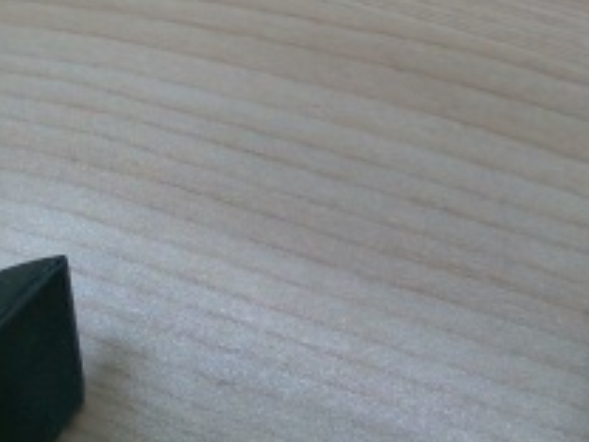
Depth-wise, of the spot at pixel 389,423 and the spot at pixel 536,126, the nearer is the spot at pixel 389,423.
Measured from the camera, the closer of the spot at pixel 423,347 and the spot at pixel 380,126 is the spot at pixel 423,347.
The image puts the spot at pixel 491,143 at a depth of 0.114 metres.
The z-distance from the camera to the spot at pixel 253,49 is 0.127 metres.
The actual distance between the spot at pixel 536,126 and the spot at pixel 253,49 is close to 0.058 metres.
